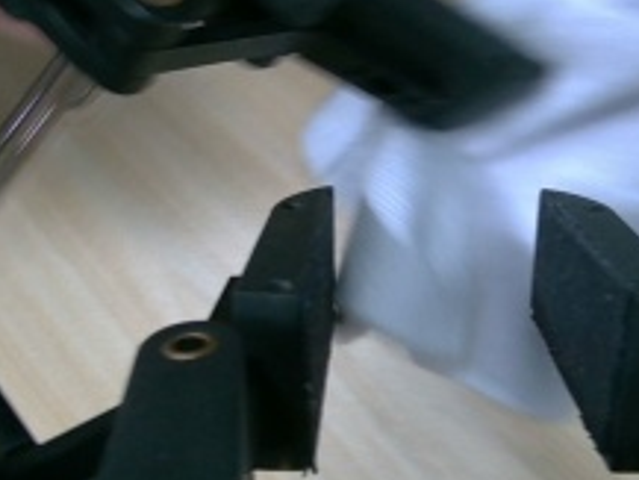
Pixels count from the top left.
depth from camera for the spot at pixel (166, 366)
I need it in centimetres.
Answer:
Around 6.9 cm.
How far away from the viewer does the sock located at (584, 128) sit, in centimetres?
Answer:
Estimated at 10.6 cm.
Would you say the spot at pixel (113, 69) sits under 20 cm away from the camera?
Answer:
yes
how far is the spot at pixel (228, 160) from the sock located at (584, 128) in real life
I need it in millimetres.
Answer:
approx 109 mm
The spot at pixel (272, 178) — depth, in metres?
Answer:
0.181 m, roughly.
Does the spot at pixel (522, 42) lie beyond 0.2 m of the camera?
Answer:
no
